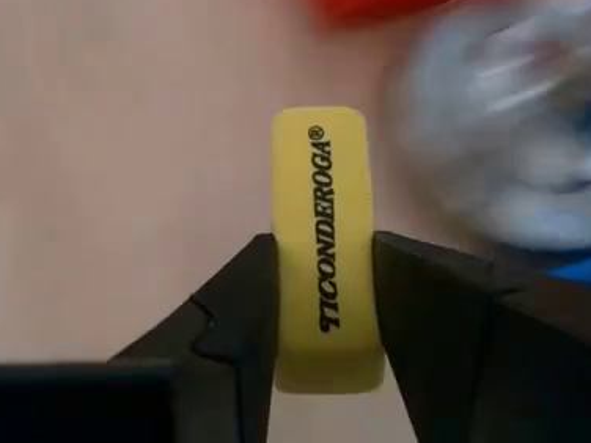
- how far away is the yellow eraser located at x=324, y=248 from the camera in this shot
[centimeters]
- 9.9 centimeters
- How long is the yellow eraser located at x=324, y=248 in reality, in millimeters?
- 59 millimeters
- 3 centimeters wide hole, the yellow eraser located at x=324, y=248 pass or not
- yep
